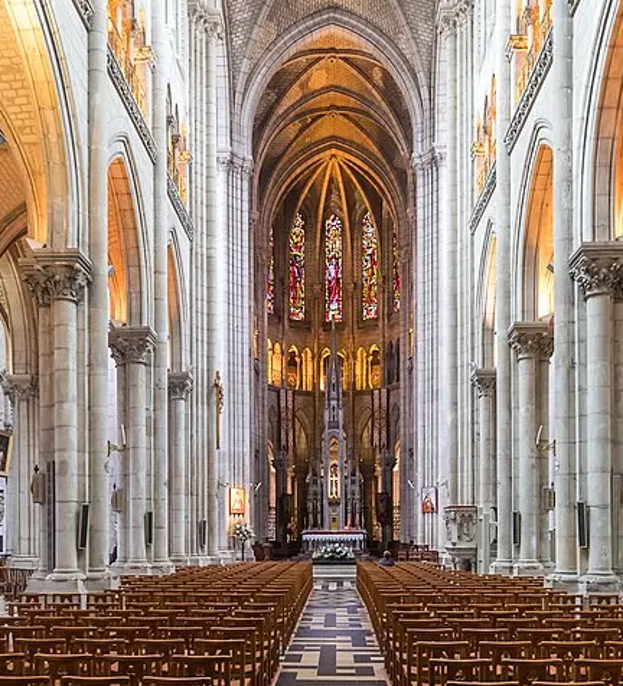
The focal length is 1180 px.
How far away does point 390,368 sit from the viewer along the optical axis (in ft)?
226

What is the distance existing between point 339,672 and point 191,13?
30.0 meters

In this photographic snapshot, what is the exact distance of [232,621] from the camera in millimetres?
11874

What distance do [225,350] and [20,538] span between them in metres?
15.2

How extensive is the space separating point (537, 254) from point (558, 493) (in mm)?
7722

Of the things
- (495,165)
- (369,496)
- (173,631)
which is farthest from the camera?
(369,496)

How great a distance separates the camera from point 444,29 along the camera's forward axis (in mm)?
41615

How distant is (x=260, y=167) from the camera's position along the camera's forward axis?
61.2 m

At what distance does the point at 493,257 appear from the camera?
34.5 metres

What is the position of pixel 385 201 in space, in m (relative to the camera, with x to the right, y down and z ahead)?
(4.34, -8.28, 68.71)

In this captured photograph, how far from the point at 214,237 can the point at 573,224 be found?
23.6 meters

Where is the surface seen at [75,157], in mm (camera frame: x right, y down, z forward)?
(-4215, -3315, 21180)

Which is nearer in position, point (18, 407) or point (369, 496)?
point (18, 407)

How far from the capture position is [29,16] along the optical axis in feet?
60.5

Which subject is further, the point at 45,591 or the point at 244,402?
the point at 244,402

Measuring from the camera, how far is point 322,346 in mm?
71436

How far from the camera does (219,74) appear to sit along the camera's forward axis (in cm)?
4698

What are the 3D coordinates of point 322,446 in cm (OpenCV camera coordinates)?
(64, 602, 6879)

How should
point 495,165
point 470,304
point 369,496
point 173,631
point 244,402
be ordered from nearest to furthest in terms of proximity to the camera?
point 173,631 → point 495,165 → point 470,304 → point 244,402 → point 369,496

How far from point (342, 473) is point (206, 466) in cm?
2327

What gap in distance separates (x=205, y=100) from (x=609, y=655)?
3551 cm

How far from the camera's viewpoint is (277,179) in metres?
64.9

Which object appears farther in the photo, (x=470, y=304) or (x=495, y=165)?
(x=470, y=304)
